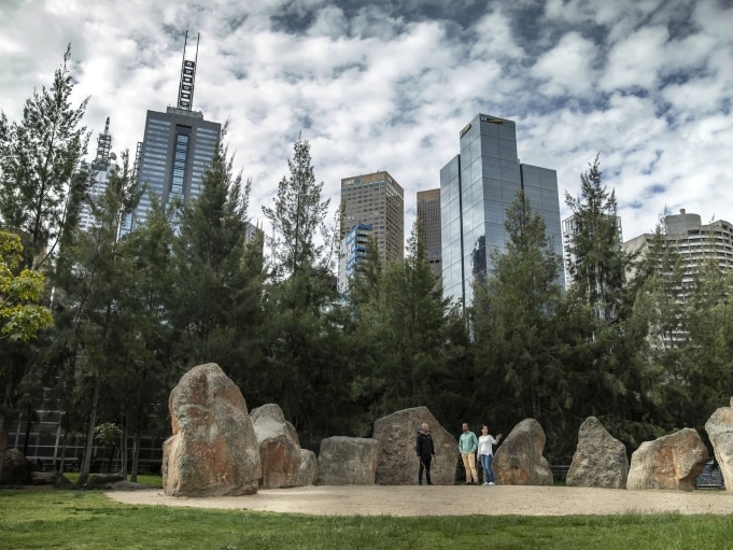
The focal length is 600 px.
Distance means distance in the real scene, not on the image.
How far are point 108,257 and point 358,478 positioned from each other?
29.2 feet

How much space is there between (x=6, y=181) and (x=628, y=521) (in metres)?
17.8

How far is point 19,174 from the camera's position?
17.4 metres

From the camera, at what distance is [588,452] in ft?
49.0

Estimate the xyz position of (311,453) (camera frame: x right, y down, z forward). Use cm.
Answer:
(-125, 409, 1379)

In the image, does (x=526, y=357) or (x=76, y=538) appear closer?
(x=76, y=538)

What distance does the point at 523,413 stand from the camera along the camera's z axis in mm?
20460

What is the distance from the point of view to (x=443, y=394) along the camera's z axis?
2053 cm

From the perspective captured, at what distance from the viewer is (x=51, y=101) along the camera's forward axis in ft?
60.2

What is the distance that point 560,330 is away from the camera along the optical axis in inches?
848

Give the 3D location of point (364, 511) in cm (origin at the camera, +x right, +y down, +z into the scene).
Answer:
(-3, 301, 764)

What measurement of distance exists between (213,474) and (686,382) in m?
18.4

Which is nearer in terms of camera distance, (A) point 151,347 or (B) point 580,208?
(A) point 151,347

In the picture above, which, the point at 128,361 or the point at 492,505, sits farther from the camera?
the point at 128,361

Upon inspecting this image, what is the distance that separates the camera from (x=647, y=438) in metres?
20.2

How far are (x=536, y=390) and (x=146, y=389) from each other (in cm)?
1248

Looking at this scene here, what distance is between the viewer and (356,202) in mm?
53454

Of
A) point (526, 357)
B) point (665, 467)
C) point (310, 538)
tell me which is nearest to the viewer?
point (310, 538)

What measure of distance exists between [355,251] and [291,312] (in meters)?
19.4

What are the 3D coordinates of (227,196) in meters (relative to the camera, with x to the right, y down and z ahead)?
(-4.76, -2.70, 20.71)

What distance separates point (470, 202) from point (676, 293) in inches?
628

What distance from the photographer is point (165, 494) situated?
11.0 metres

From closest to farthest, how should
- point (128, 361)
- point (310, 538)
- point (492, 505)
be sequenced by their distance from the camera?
1. point (310, 538)
2. point (492, 505)
3. point (128, 361)
